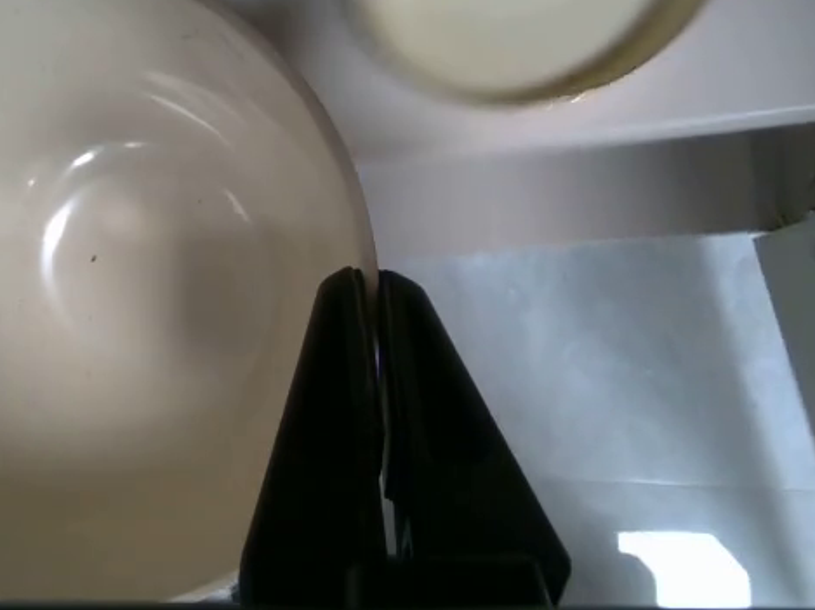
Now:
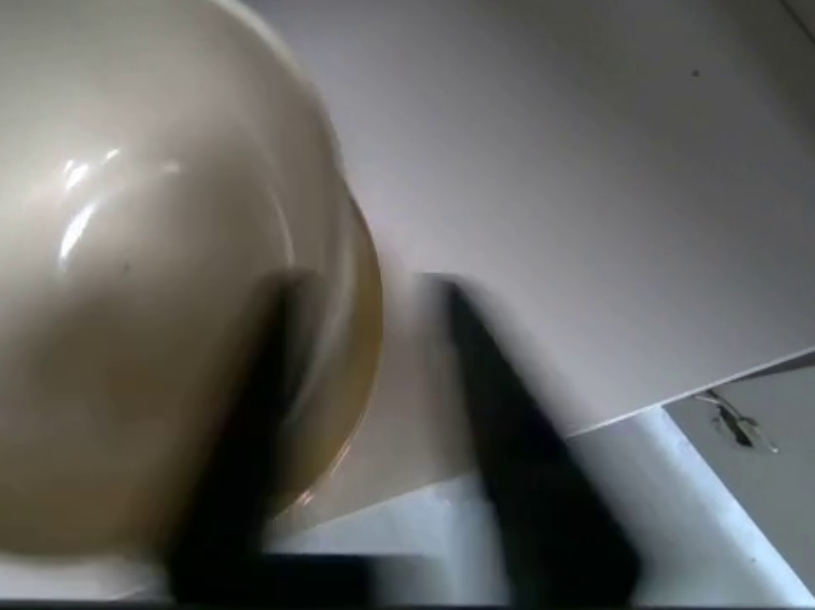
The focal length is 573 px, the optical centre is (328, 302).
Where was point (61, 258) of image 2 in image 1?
out of view
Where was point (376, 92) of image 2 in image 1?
out of view
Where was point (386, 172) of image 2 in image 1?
out of view
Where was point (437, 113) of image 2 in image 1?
out of view
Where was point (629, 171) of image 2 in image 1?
out of view
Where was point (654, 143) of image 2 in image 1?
out of view
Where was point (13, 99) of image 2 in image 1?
out of view
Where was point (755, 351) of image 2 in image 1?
out of view
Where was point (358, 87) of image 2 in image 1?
out of view
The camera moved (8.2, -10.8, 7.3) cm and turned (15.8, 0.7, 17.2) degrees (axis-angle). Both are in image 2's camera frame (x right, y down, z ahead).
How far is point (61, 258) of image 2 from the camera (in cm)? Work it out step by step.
Match in image 1: out of view, so can't triangulate
Estimated depth ≈ 16.2 cm
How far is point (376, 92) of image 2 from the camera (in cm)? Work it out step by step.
Match in image 1: out of view, so can't triangulate
Estimated depth ≈ 21.7 cm
